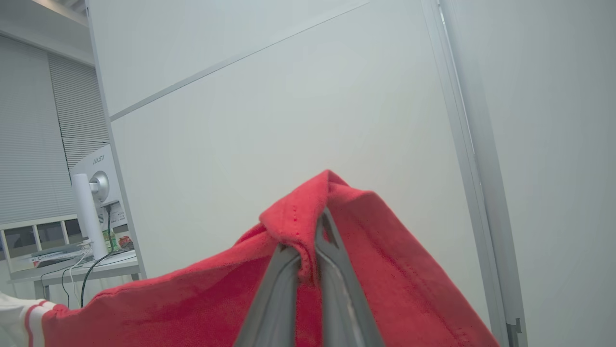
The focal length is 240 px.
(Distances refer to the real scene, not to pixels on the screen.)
Input: How far apart, point to point, are the spot at pixel (352,55) and the spot at pixel (338,15)?
Output: roughly 3.6 inches
Input: what's the real distance the spot at pixel (508,171) to the spot at pixel (481,106)
Output: roughly 5.2 inches
Input: i need the depth for the spot at pixel (481,106)
Output: roughly 17.2 inches
Input: How far back from the lens is the spot at pixel (494,75)?
Output: roughly 16.5 inches
Input: How far into the scene is the spot at pixel (508,171), counting from the camera?
Output: roughly 17.2 inches
